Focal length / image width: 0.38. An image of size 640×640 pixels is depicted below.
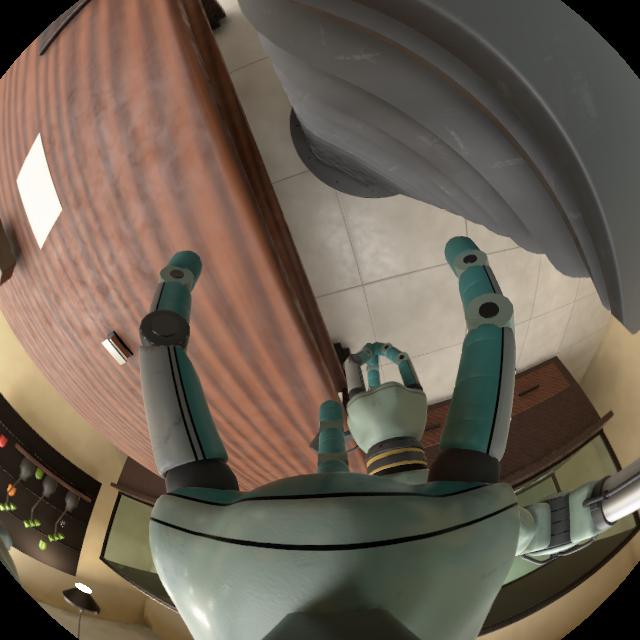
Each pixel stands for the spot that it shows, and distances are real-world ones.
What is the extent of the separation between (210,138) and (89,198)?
215mm

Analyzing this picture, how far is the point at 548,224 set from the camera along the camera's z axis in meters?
0.07

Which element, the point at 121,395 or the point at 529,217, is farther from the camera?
the point at 121,395

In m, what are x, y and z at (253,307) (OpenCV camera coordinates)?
(-0.086, -0.016, 0.305)

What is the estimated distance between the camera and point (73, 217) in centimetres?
20.9

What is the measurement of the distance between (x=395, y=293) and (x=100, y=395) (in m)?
1.36

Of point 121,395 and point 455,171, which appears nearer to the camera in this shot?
point 455,171

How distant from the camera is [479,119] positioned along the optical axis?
0.168 ft

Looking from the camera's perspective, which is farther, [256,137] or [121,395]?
[256,137]

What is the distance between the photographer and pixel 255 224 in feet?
0.82

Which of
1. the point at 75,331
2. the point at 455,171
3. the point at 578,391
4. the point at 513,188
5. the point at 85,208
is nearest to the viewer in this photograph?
the point at 513,188

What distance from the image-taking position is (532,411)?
1316 mm

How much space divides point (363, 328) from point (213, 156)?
1.26 meters

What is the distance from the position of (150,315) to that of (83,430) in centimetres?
427.7

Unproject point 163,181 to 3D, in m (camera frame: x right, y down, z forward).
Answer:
(-0.182, -0.161, 0.207)

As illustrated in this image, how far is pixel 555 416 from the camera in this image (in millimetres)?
1163

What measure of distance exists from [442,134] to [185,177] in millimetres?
257

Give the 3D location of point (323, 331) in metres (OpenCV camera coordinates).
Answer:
(0.014, 0.047, 0.989)

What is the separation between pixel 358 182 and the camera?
0.73 m

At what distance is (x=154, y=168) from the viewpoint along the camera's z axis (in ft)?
0.64

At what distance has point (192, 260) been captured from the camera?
104mm

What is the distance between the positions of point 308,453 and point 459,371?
0.58m

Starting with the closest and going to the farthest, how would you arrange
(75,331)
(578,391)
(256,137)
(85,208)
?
1. (85,208)
2. (75,331)
3. (256,137)
4. (578,391)
